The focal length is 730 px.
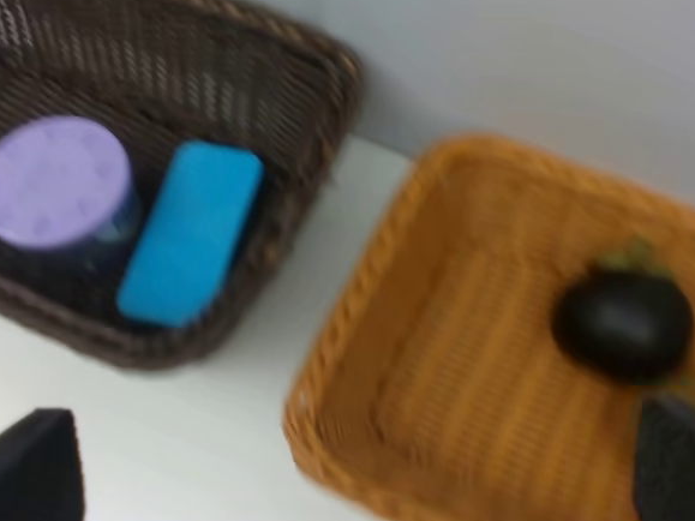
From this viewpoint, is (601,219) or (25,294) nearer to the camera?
(25,294)

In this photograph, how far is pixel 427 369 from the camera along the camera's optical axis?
392 millimetres

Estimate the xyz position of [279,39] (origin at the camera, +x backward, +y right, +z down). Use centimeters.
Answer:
(-37.9, -3.5, -11.5)

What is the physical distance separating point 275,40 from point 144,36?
0.257ft

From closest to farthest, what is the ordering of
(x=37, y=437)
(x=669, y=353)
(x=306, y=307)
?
(x=37, y=437), (x=669, y=353), (x=306, y=307)

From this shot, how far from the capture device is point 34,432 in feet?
0.345

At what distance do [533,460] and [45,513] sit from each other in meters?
0.305

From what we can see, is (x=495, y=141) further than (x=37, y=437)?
Yes

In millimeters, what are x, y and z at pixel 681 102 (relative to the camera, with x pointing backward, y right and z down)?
(-326, 146, -69)

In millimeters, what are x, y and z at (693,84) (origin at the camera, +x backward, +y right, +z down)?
(-316, 147, -75)

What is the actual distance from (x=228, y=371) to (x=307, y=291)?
0.206 feet

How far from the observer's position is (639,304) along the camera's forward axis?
345 mm

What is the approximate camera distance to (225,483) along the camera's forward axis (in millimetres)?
373

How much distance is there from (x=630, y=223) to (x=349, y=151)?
0.169 m

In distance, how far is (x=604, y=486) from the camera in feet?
1.196

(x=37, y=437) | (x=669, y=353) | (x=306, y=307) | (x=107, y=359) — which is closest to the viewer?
(x=37, y=437)

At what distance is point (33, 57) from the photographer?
45.0 centimetres

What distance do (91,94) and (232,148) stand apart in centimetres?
9.3

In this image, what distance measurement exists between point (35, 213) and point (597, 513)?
31.4 cm

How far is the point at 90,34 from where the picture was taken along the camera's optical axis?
413mm

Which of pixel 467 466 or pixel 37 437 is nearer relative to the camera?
pixel 37 437

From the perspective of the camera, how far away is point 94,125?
0.399m

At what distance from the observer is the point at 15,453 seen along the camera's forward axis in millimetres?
99
